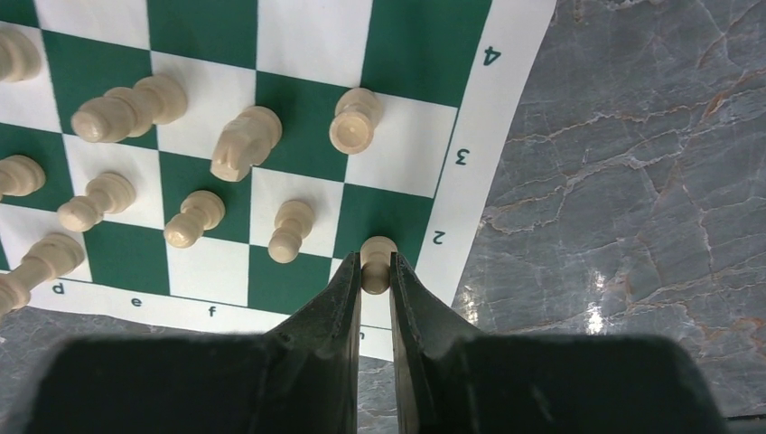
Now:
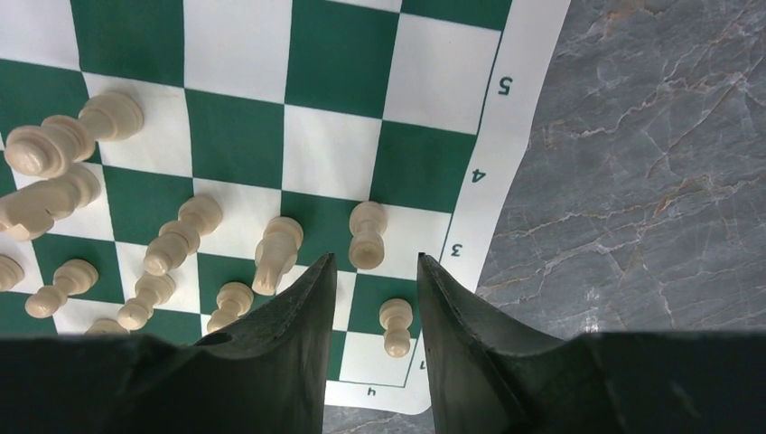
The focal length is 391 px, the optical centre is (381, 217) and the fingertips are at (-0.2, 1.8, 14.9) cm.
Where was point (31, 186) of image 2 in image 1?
out of view
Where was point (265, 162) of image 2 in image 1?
[236, 33]
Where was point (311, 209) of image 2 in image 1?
[291, 97]
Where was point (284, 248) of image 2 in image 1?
[254, 129]
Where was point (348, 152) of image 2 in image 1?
[335, 21]
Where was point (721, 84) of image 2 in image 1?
out of view
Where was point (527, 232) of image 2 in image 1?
[547, 138]
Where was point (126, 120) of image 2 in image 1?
out of view
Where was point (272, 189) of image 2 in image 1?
[245, 69]
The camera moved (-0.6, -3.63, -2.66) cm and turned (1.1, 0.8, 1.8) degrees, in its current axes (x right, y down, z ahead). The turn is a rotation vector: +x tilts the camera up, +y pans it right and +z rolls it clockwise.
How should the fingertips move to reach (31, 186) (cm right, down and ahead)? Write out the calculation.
Same point in image 1: out of view, so can't triangulate
Depth ≈ 13.9 cm
Right of the camera ≈ -12.6 cm
Down from the camera ≈ -1.1 cm
Offset = (right, down, depth) − fingertips = (-12.6, -1.1, 13.9) − (-0.2, 1.8, 14.9) = (-12.4, -2.9, -1.0) cm
Between the fingers? no
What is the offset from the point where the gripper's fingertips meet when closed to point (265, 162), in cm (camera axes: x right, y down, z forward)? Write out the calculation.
Same point in image 1: (236, 33)
Lens distortion: small
Without the rotation = (236, 33) rotated by (-1.1, -0.8, -1.8) degrees = (225, 46)
Shift in y = 46 − 162 = -116 px
Pixels from centre = 46 − 217 = -171 px
Depth = (focal length × move down − pixels from centre × move ahead) / shift = (391 × (-3.63) − (-171) × (-2.66)) / (-116) = (-1419.33 − 454.86) / (-116) = -1874.19 / (-116) = 16.2 cm
Right of the camera = (x − centre x) × depth / focal length = (265 − 381) × 16.2 / 391 = -4.8 cm
Down from the camera = (y − centre y) × depth / focal length = (162 − 217) × 16.2 / 391 = -2.3 cm
Offset = (right, down, depth) − fingertips = (-4.8, -2.3, 16.2) − (-0.2, 1.8, 14.9) = (-4.6, -4.1, 1.3) cm
Between the fingers? no
